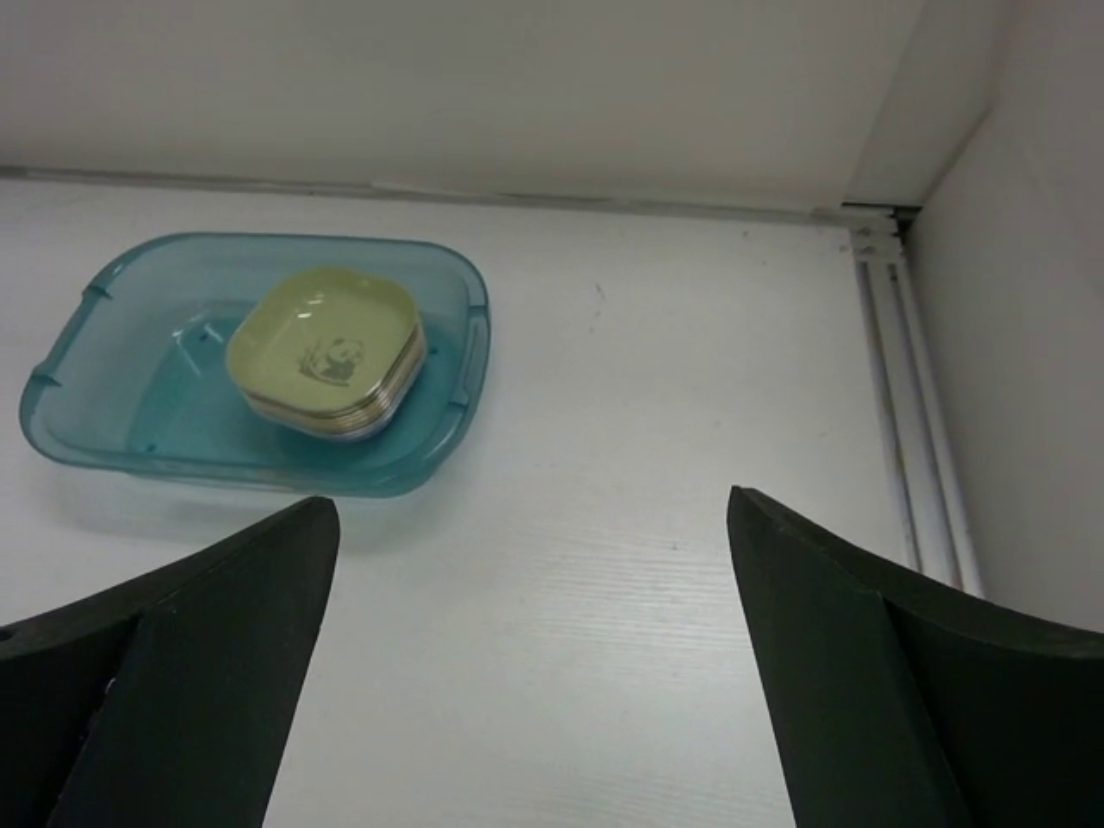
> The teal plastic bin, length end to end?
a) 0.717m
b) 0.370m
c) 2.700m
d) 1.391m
b) 0.370m
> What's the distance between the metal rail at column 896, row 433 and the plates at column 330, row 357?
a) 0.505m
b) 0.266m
a) 0.505m
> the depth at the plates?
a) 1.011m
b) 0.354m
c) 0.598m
c) 0.598m
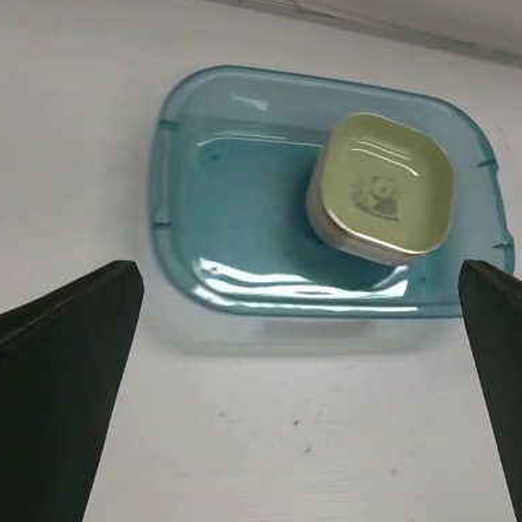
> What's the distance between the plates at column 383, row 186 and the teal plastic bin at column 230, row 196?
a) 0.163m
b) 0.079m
a) 0.163m
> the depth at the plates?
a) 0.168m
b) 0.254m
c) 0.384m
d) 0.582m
d) 0.582m
